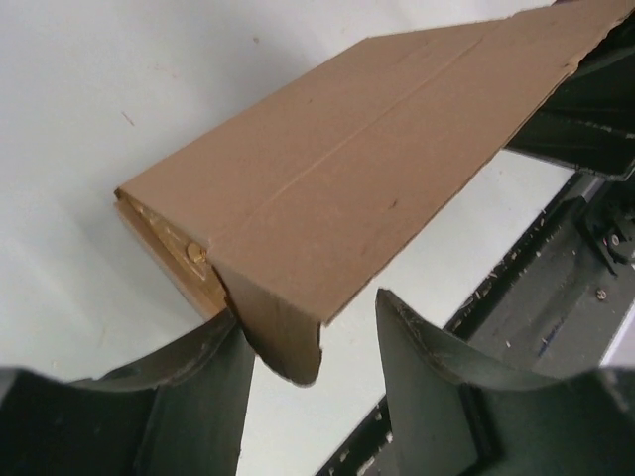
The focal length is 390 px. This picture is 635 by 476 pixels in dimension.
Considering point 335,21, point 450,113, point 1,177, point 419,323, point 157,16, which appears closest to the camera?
point 419,323

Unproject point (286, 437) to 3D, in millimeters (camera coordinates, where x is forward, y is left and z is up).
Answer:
(232, 21, -118)

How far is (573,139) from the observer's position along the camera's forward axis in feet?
0.592

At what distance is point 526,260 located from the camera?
344 millimetres

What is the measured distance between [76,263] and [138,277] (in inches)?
1.20

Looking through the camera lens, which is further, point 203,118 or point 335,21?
point 335,21

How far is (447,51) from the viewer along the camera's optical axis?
177 mm

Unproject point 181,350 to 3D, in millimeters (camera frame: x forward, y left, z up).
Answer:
(89, 32, -25)

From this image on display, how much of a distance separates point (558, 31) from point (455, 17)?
23.7 centimetres

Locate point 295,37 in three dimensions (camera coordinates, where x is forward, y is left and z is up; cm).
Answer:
(28.0, 1.9, 14.8)

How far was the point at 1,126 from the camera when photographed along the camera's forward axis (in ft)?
0.645

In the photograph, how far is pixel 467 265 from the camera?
316mm

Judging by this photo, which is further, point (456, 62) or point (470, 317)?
point (470, 317)

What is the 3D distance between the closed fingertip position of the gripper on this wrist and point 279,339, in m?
0.044

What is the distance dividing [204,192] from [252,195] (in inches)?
0.91

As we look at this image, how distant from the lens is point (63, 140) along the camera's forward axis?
0.679 feet

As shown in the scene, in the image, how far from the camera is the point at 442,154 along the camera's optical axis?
11.8cm

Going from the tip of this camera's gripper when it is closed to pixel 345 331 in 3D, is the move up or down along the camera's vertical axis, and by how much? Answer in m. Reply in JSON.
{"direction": "down", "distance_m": 0.043}

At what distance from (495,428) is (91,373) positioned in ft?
0.675

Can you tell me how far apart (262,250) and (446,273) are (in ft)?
0.758

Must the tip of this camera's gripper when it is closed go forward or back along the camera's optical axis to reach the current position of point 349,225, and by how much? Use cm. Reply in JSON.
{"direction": "back", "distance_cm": 4.5}

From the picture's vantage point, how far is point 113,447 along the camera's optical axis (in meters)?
0.052

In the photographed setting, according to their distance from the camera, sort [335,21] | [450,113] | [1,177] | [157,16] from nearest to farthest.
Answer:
[450,113] → [1,177] → [157,16] → [335,21]

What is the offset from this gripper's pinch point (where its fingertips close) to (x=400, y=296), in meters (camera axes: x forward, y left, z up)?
(0.134, -0.060, -0.022)

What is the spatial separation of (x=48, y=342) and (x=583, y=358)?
409 mm

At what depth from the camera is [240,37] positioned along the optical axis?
262 mm

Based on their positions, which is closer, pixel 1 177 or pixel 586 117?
pixel 586 117
